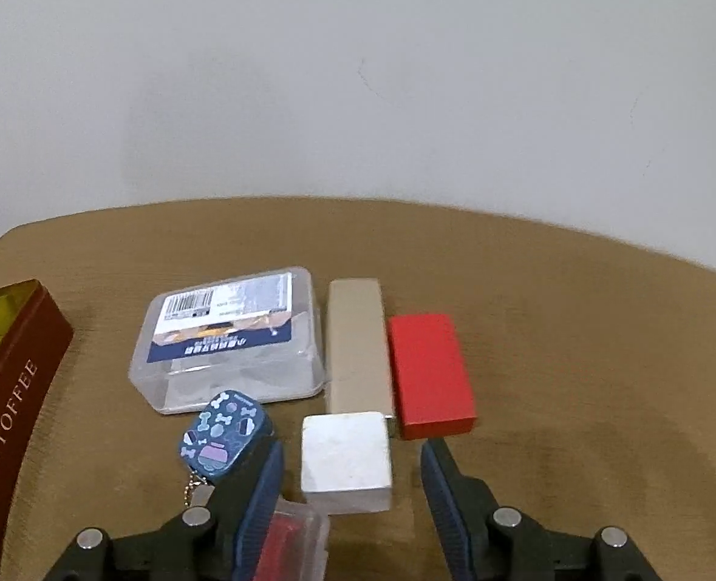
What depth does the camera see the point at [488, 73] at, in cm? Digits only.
20.9
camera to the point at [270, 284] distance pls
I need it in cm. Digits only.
17.2
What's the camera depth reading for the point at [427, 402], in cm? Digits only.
14.0
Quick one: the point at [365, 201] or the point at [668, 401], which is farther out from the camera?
point at [365, 201]
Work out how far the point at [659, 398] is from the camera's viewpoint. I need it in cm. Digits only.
14.0
